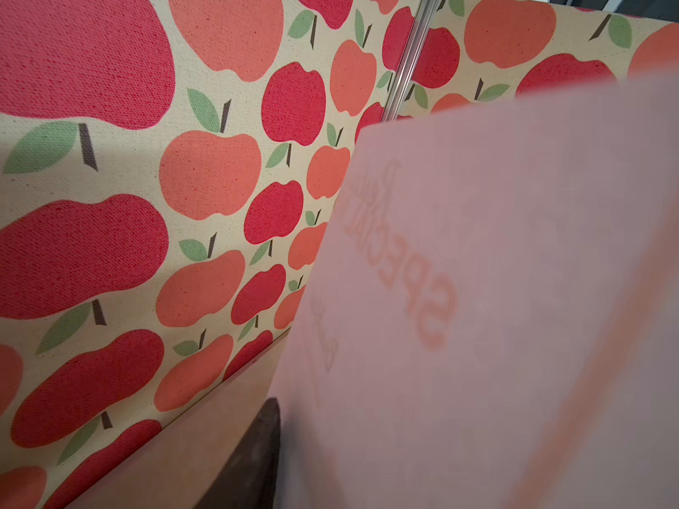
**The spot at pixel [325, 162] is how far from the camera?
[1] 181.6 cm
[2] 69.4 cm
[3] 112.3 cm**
[2] 69.4 cm

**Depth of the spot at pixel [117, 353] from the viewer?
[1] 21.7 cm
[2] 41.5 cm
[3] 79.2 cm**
[2] 41.5 cm

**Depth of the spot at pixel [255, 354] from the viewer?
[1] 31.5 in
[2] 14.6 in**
[1] 31.5 in

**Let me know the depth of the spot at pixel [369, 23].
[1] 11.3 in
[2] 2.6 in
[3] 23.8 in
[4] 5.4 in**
[3] 23.8 in

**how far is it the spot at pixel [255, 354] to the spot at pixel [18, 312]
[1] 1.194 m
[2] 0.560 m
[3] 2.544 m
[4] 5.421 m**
[2] 0.560 m

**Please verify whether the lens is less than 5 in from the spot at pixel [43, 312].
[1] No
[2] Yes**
[1] No

